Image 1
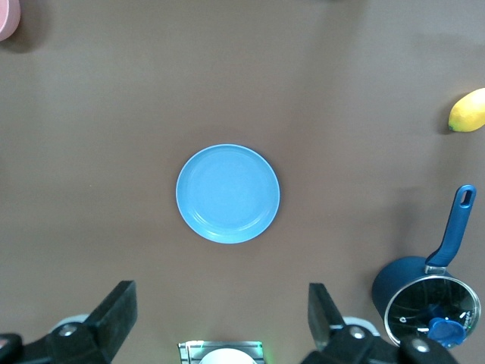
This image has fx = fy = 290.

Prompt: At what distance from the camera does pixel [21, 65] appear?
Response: 53.7 centimetres

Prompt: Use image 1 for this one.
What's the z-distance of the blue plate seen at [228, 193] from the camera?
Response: 57.7 centimetres

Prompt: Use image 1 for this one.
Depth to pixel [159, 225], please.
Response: 60.7 centimetres

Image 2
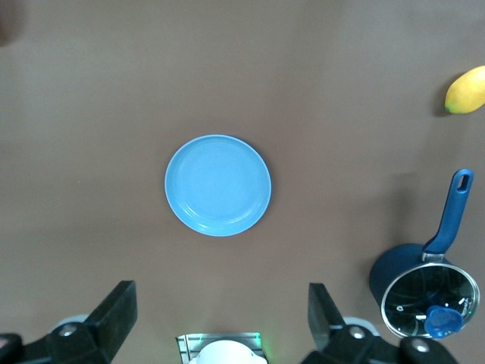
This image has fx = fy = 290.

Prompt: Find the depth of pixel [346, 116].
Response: 52.0 centimetres

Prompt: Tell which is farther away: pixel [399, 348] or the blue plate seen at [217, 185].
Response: The blue plate seen at [217, 185]

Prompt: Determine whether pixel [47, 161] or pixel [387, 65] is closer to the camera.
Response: Pixel [387, 65]

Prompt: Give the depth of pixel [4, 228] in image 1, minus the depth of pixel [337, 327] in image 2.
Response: 51.4 centimetres

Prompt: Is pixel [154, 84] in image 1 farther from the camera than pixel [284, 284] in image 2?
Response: Nope

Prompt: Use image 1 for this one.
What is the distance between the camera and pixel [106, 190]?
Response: 59.2 centimetres

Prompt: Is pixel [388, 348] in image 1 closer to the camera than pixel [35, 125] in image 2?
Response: Yep

